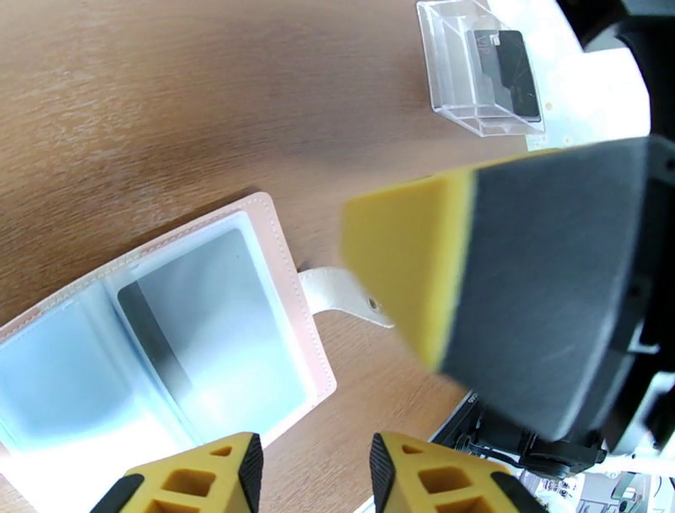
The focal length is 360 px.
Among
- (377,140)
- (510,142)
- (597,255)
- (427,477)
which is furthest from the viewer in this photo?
(510,142)

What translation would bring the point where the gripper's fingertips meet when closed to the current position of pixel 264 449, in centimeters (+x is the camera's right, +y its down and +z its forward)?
(-3.0, 3.9, 6.2)

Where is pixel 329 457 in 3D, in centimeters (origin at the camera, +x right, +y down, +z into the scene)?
(0.5, 10.8, 18.1)

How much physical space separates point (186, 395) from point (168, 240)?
6.0 cm

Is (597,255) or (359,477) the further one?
(359,477)

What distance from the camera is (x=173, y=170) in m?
0.121

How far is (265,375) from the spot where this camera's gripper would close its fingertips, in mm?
66

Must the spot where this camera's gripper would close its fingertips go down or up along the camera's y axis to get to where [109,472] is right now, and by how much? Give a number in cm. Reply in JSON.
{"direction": "down", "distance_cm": 3.3}

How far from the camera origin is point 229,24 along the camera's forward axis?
0.419 feet

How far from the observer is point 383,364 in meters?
0.204

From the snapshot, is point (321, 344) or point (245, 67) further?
point (321, 344)

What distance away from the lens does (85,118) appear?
0.096m

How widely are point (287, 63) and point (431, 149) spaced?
0.123 m

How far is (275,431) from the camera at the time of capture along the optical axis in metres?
0.155

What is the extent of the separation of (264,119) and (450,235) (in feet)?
0.383

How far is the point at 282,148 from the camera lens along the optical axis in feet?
0.499

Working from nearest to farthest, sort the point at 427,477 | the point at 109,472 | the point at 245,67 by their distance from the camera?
the point at 427,477 → the point at 109,472 → the point at 245,67

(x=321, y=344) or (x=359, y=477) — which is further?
(x=359, y=477)

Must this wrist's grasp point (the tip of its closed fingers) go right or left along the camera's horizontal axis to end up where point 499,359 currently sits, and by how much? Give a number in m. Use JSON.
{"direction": "right", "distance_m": 0.026}

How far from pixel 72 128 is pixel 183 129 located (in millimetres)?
45

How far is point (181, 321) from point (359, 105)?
0.471 ft

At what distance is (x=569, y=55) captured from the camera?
337 mm

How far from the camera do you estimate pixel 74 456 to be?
0.300 feet

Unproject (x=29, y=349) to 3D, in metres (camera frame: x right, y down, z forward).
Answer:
(-0.094, 0.027, 0.081)

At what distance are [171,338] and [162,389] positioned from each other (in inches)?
0.80

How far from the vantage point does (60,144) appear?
9.1 centimetres

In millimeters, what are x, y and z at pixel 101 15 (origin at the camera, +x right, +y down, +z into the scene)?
(-88, -100, 90)
